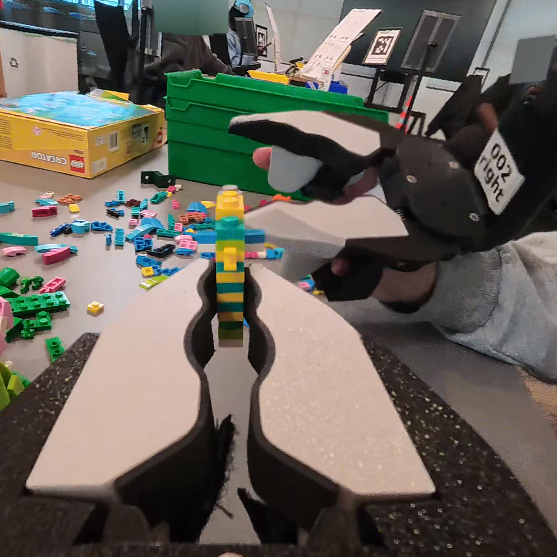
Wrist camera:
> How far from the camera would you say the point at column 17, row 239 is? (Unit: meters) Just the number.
0.321
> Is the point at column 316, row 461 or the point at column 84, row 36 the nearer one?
point at column 316, row 461
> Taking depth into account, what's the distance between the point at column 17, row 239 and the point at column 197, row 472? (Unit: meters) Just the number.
0.334
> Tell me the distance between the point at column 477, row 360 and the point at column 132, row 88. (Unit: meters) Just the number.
2.128
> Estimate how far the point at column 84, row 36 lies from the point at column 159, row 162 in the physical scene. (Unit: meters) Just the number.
4.957
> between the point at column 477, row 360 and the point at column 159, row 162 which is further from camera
point at column 159, row 162
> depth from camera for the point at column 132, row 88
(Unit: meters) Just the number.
1.981
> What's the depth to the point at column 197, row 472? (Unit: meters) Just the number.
0.070
